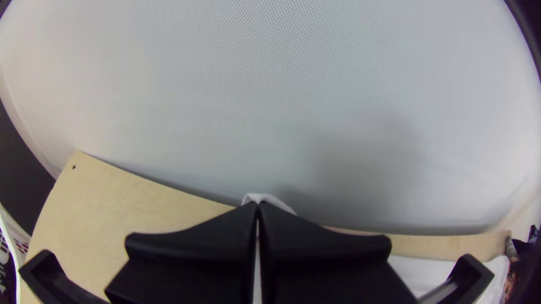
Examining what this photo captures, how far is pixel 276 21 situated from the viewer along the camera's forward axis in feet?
0.263

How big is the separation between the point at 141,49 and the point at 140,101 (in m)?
0.044

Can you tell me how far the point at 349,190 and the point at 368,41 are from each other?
0.136 metres

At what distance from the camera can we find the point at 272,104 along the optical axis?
118mm

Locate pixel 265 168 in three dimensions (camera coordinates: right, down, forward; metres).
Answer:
(0.007, 0.011, 0.164)

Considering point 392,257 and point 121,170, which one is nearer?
point 392,257

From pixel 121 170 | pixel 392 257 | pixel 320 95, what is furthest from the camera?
pixel 121 170

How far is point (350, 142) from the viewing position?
0.425 ft

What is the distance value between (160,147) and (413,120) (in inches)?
8.31

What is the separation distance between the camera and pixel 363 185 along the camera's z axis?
163mm

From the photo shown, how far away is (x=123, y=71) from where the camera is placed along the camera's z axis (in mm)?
109

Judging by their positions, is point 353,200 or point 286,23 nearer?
point 286,23

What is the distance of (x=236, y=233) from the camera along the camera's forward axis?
0.189ft

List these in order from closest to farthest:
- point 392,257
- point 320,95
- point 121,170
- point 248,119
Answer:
point 320,95
point 248,119
point 392,257
point 121,170

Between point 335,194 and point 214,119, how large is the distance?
0.131 meters

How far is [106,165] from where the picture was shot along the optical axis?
0.191 meters

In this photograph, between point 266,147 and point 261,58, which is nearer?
point 261,58

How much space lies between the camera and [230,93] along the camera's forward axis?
0.382 feet

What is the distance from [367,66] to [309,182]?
111 millimetres

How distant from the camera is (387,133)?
0.385ft

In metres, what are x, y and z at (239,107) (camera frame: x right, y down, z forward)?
(-0.011, -0.031, 0.123)

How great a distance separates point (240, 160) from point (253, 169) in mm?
14

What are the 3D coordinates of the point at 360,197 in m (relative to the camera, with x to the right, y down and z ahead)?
(0.107, 0.043, 0.176)
